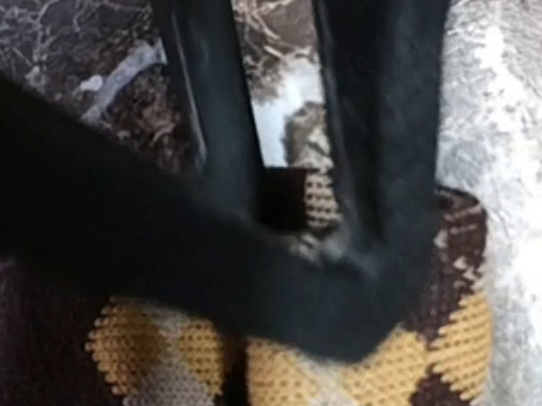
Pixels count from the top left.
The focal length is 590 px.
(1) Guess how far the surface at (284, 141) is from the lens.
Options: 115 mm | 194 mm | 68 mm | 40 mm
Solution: 115 mm
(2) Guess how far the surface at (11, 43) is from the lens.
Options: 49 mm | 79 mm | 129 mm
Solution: 129 mm
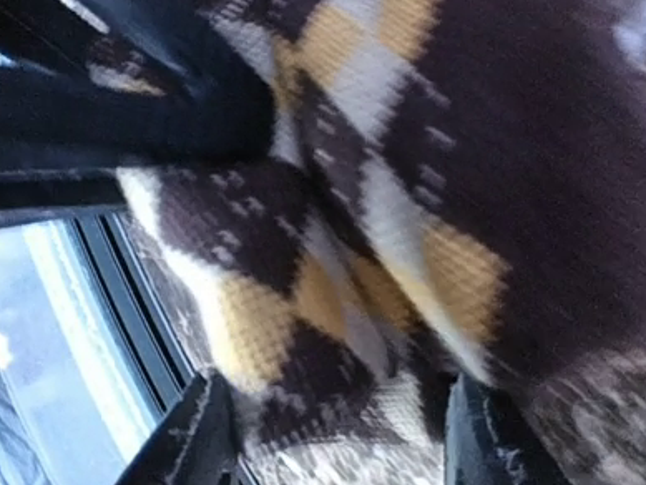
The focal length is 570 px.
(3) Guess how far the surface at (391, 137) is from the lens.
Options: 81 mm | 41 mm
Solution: 81 mm
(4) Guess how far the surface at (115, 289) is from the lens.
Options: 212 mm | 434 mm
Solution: 212 mm
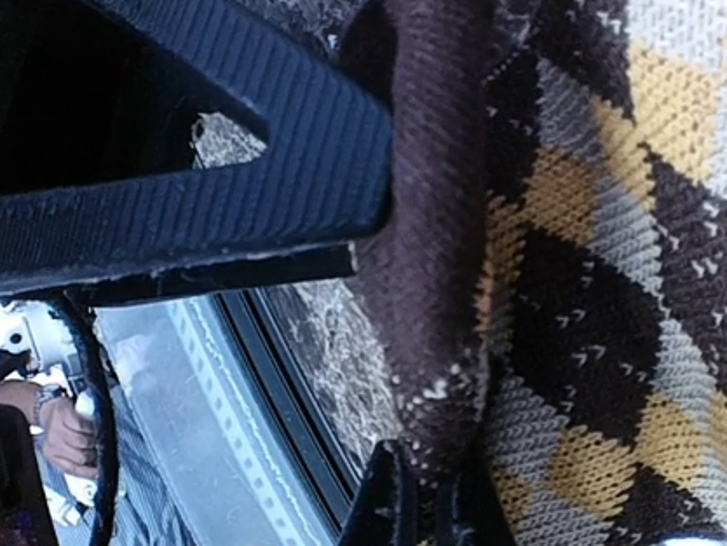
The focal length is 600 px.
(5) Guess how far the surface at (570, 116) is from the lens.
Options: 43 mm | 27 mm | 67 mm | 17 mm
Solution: 67 mm
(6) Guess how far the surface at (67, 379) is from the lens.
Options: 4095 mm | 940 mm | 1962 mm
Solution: 940 mm
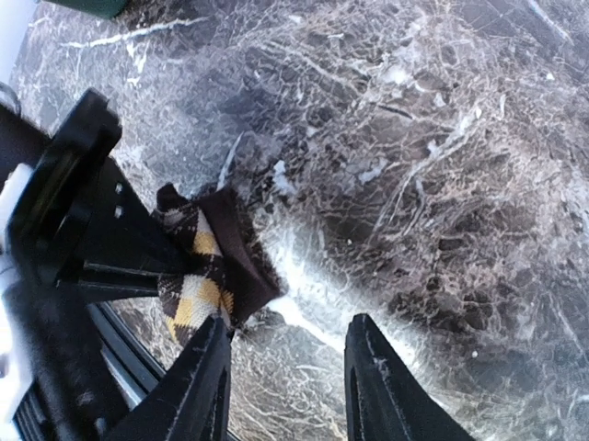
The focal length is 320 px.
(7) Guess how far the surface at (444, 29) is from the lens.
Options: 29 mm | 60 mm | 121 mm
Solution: 121 mm
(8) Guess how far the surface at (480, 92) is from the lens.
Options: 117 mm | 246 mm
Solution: 117 mm
